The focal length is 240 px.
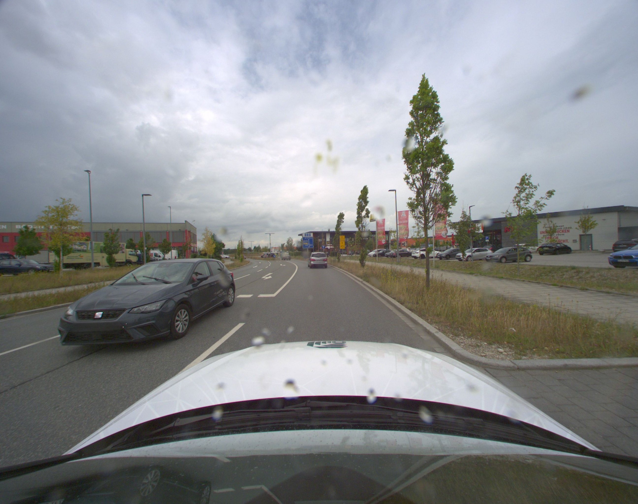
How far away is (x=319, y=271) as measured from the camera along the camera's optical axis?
1894 cm

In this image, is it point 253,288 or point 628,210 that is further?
point 628,210

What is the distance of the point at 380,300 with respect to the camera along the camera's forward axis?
290 inches

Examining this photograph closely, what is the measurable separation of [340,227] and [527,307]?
25681mm

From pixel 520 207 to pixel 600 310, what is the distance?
1139cm

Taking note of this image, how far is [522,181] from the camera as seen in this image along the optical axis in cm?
1412

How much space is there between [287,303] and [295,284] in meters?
4.50

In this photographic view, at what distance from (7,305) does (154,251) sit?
41.8 meters

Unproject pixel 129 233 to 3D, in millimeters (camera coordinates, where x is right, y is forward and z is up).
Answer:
(-56307, 69457, 4759)

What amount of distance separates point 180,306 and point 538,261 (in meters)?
27.8

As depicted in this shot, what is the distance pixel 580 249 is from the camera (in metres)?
34.9

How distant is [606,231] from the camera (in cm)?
3239

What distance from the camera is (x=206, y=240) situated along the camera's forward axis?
46462mm

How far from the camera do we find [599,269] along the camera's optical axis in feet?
44.5

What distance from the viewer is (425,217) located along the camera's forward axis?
26.0 feet

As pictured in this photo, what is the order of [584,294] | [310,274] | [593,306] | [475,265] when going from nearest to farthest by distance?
1. [593,306]
2. [584,294]
3. [310,274]
4. [475,265]

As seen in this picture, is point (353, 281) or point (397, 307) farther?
point (353, 281)

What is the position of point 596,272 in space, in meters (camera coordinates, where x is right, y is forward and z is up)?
(15.38, 13.45, -1.21)

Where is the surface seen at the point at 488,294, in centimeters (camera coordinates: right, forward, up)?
(474, 684, -126)

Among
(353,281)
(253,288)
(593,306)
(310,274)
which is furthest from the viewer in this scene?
(310,274)

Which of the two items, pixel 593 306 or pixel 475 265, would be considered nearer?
pixel 593 306

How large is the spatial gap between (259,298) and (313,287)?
276 centimetres

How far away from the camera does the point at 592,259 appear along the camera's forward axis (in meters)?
20.1
